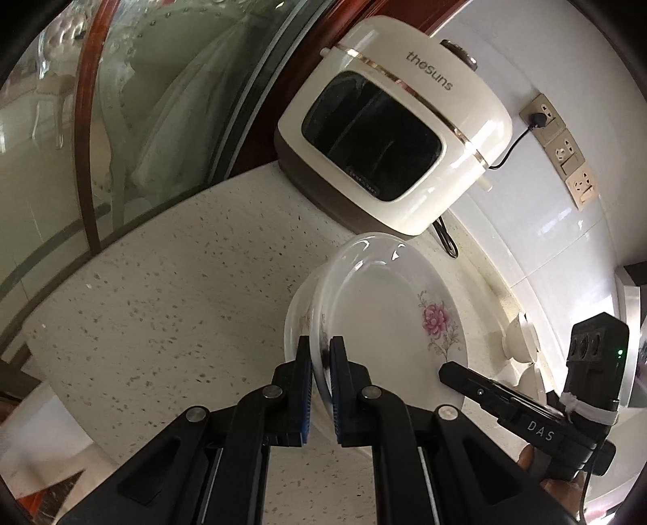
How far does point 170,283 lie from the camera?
5.60 inches

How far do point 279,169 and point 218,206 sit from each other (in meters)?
0.108

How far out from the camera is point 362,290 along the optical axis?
0.181m

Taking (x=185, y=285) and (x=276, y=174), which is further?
(x=276, y=174)

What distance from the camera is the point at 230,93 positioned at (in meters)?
0.362

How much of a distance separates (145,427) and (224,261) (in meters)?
0.126

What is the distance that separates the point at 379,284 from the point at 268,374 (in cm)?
10.5

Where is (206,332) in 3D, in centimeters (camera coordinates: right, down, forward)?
(-7.1, 3.4, 14.1)

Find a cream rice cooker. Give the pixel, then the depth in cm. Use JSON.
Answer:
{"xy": [404, 121], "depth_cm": 17.2}

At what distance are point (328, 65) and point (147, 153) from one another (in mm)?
465

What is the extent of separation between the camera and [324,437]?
0.481 feet

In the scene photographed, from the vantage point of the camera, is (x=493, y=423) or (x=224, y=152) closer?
(x=493, y=423)

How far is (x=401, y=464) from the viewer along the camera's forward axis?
47 millimetres

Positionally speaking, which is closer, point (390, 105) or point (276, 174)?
point (390, 105)

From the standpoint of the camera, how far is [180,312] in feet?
0.451

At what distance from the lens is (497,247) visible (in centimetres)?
48.3

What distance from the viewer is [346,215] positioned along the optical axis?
25.4 centimetres

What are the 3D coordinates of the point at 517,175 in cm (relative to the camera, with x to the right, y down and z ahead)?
(41.6, -21.4, 37.0)
